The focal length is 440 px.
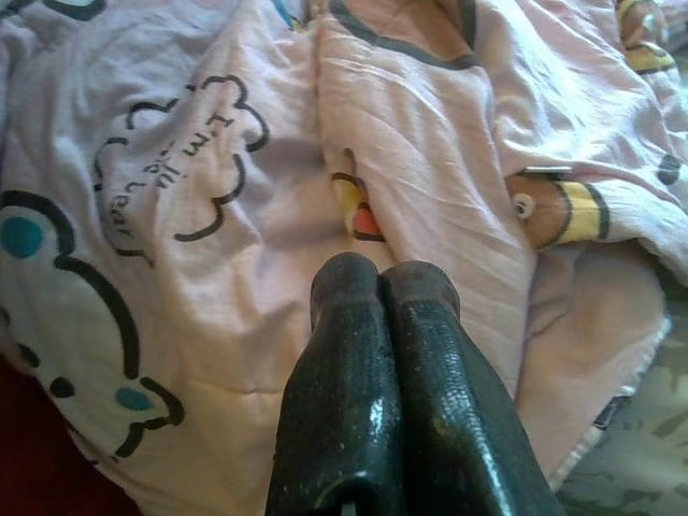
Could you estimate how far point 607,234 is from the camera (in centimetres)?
19.2

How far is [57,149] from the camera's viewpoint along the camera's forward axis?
265mm

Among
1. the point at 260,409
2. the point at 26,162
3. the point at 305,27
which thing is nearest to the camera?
the point at 260,409

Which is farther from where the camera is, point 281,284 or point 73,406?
point 73,406

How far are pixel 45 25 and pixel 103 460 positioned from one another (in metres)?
0.320

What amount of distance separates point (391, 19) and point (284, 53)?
73mm

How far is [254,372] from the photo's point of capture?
0.228 m

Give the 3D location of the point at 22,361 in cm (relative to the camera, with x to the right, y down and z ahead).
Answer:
(-24.5, 8.1, 32.9)

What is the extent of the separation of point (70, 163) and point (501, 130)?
9.99 inches

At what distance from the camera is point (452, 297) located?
9.3cm

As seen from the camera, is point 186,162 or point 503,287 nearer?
point 503,287

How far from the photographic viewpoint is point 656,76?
30.4 centimetres

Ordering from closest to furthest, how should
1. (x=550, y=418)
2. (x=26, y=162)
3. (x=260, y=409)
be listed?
(x=550, y=418)
(x=260, y=409)
(x=26, y=162)

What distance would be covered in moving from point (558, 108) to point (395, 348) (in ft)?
0.736

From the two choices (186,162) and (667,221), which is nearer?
(667,221)

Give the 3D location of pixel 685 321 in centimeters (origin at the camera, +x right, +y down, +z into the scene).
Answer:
(18.2, 3.5, 22.8)

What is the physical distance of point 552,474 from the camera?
18.8cm

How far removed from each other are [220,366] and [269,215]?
8.7cm

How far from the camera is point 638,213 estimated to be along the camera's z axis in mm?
197

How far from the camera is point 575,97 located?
25.8 centimetres

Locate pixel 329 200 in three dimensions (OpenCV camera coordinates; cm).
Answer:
(-0.9, -3.3, 25.7)

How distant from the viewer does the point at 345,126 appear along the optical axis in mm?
241
